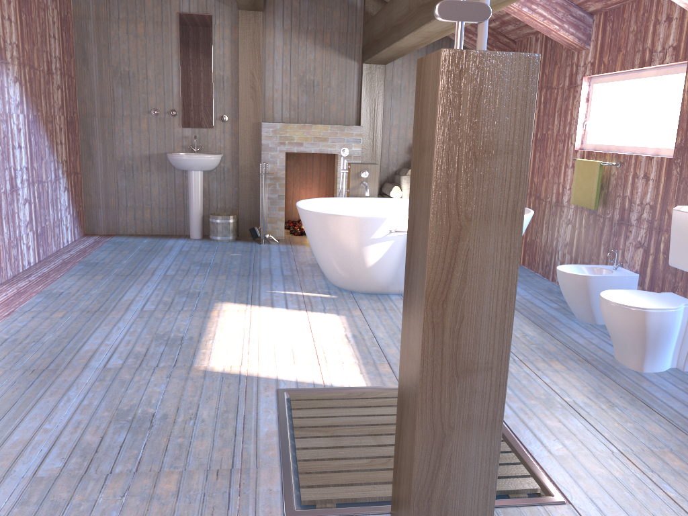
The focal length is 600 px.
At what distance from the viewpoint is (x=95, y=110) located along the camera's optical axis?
6.47 meters

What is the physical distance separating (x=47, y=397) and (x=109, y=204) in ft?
14.1

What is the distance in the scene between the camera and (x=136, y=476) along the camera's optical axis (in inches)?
86.1

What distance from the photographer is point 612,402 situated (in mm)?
2938

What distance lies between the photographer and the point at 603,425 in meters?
2.70

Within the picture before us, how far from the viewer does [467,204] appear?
61.3 inches

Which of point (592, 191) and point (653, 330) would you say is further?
point (592, 191)

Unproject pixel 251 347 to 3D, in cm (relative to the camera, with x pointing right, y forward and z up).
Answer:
(-54, 349, -53)

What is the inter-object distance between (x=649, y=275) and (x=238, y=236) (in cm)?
442

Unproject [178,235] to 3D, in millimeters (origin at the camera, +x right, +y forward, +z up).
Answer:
(-1899, 6830, 258)

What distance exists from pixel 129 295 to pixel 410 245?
10.6 feet

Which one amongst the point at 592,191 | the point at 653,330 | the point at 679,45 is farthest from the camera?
the point at 592,191

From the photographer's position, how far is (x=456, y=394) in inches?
65.9

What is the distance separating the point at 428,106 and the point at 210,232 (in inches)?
209

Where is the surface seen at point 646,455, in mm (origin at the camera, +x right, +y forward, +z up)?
(1248, 2463, -815)

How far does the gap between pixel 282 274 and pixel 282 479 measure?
3115 mm

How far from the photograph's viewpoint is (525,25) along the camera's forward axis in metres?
5.61

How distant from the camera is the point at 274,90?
667cm

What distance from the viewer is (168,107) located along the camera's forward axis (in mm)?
6557

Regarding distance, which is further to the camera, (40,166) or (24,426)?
(40,166)

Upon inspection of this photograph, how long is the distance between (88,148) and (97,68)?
33.8 inches

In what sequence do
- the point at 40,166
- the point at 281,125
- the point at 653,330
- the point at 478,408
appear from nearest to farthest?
1. the point at 478,408
2. the point at 653,330
3. the point at 40,166
4. the point at 281,125

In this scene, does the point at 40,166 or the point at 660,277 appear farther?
the point at 40,166
